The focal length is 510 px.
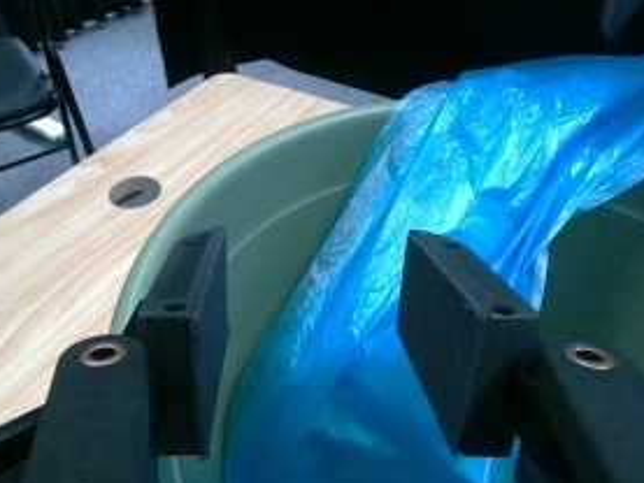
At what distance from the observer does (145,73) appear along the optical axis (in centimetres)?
193.2

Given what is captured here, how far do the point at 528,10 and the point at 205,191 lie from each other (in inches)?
45.45

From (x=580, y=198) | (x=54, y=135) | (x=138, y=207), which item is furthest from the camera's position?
(x=54, y=135)

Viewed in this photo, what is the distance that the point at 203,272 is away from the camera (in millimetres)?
85

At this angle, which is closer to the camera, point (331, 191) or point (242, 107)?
point (331, 191)

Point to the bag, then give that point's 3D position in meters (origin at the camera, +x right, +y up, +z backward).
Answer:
[496,152], at (0.057, 0.030, -0.175)

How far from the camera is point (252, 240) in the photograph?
0.19m

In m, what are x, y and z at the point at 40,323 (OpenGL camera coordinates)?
(-0.211, -0.062, -0.357)

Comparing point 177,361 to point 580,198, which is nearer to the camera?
point 177,361

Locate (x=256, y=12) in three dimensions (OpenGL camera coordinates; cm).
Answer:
(-19.3, 66.8, -147.7)

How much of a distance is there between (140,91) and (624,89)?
1.89 m

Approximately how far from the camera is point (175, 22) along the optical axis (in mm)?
1392

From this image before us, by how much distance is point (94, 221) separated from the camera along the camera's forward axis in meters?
0.44

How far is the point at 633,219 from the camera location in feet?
0.69

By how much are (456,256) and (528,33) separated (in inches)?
47.77

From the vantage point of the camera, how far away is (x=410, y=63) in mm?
1364

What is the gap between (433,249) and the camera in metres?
0.10

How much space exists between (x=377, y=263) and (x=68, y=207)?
1.293 ft
